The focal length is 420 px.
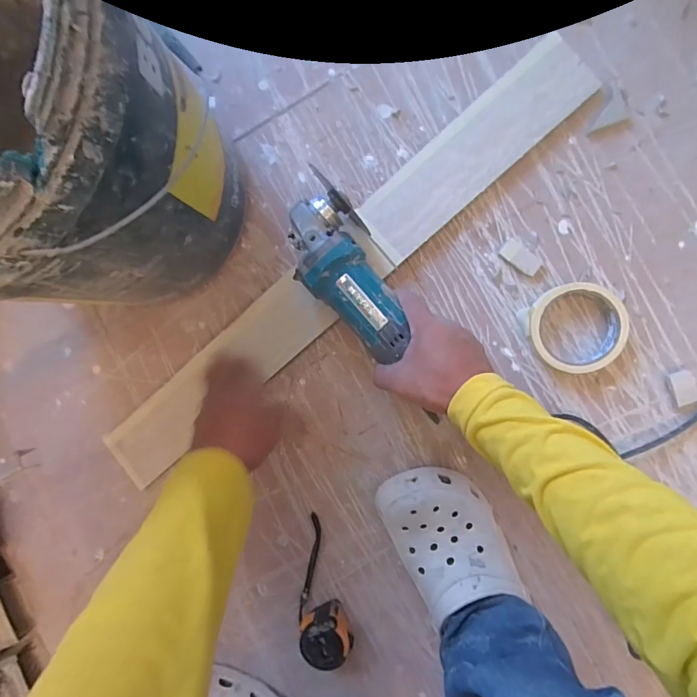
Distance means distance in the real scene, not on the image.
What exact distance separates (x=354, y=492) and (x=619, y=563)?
297 millimetres

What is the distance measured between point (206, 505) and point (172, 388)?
0.252 m

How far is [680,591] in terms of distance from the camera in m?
0.247

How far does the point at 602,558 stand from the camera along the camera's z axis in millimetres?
283

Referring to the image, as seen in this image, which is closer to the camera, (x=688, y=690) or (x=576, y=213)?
(x=688, y=690)

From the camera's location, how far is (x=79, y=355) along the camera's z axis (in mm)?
562

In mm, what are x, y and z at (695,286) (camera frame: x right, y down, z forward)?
(374, -66, 458)

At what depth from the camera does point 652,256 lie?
0.465m

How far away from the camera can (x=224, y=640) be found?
0.528m

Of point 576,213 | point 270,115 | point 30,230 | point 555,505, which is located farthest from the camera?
point 270,115

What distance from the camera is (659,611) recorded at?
0.254m

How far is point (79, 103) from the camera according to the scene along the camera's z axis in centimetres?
22.4

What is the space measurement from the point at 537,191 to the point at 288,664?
645 millimetres

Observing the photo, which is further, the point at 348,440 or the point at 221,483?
the point at 348,440

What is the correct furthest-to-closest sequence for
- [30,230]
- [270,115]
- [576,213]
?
1. [270,115]
2. [576,213]
3. [30,230]

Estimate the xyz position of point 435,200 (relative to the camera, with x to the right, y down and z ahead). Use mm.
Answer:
(98, -168, 481)

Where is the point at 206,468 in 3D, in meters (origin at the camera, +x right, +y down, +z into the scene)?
(-0.115, 0.097, 0.344)

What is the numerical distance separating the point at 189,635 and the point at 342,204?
39.3 centimetres

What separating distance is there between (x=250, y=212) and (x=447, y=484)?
0.397m

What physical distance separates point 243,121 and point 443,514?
1.714 ft

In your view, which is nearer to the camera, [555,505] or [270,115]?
[555,505]

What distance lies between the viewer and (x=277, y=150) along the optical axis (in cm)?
51.9

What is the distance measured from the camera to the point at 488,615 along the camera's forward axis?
407 mm
